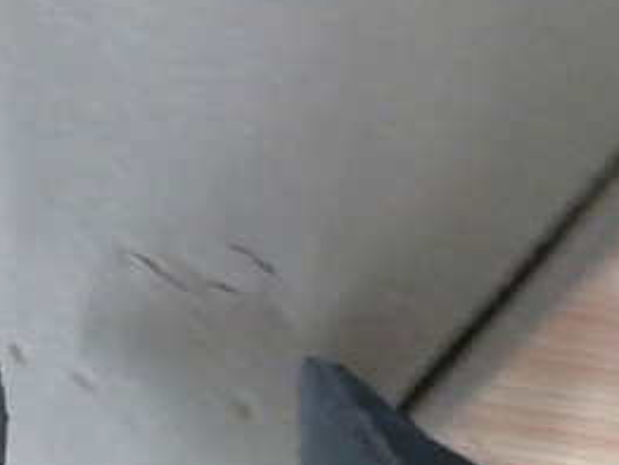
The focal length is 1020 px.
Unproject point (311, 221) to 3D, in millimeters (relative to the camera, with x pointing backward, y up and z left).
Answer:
(-153, 1, 0)

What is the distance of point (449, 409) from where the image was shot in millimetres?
154

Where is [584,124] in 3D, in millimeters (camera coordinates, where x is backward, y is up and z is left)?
(-138, 14, -35)

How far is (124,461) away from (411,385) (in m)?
0.054

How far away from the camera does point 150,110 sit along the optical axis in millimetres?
158

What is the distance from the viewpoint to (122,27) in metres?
0.157

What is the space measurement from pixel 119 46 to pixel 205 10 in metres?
0.016

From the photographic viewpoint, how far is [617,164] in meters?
0.138

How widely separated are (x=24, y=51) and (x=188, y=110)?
0.031 meters

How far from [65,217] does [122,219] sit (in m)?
0.011

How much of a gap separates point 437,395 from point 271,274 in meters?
0.030

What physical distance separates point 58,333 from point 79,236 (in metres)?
0.018

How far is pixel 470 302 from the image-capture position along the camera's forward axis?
14.7 cm

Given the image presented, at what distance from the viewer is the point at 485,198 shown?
0.472 ft

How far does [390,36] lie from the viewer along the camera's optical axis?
0.473ft

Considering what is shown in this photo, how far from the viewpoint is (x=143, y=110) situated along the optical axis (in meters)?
0.158

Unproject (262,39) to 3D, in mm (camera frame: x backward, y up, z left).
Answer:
(-150, 28, 7)

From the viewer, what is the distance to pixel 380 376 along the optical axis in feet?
0.505
